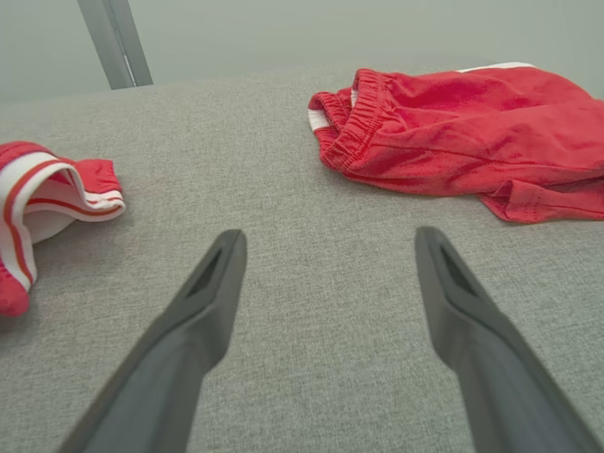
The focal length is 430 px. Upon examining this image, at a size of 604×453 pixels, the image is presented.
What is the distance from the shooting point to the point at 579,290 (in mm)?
209

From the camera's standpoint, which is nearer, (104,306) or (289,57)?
(104,306)

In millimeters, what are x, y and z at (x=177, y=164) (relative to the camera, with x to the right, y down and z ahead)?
(-87, -43, 298)

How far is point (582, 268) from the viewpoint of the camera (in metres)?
0.219

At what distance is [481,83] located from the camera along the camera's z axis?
1.022 feet

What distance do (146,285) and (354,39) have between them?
627mm

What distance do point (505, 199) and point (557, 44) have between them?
0.745 meters

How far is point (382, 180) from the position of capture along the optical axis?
0.852 feet

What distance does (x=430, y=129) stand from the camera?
24.2cm

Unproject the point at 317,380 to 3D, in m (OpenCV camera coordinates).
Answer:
(0.007, 0.065, 0.184)

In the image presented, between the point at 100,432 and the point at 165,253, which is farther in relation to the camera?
the point at 165,253

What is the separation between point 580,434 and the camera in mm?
60

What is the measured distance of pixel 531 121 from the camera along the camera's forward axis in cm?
25.3

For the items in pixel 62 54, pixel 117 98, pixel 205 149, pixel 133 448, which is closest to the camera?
pixel 133 448

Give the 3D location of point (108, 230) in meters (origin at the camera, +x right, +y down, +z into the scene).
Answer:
(-0.113, 0.002, 0.252)

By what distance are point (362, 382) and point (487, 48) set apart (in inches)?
30.65

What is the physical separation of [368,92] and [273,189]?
3.50 inches

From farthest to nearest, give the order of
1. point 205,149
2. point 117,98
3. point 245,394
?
point 117,98 > point 205,149 > point 245,394

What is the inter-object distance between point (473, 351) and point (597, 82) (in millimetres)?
1058

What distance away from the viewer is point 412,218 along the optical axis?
0.816ft

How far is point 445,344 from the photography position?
0.288 feet

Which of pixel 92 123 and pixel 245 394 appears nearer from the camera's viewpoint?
pixel 245 394

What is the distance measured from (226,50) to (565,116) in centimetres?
56.4
